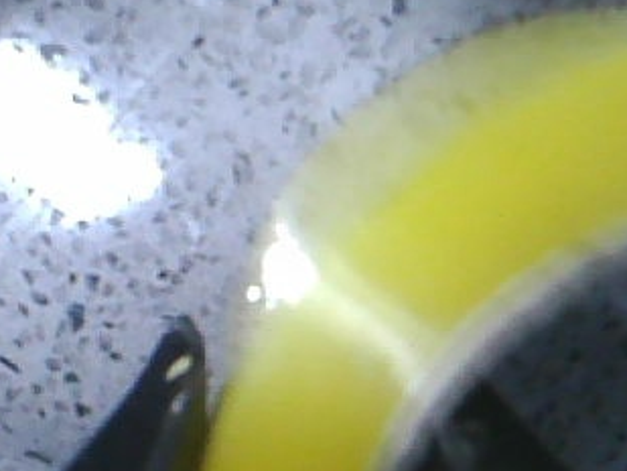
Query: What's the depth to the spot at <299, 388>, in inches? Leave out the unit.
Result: 3.5
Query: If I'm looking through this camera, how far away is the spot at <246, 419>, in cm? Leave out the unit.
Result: 8.9
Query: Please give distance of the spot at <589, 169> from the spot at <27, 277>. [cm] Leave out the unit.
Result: 8.5
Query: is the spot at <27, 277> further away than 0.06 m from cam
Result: yes
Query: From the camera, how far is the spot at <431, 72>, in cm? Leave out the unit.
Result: 13.1
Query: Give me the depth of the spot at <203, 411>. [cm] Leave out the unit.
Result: 10.3
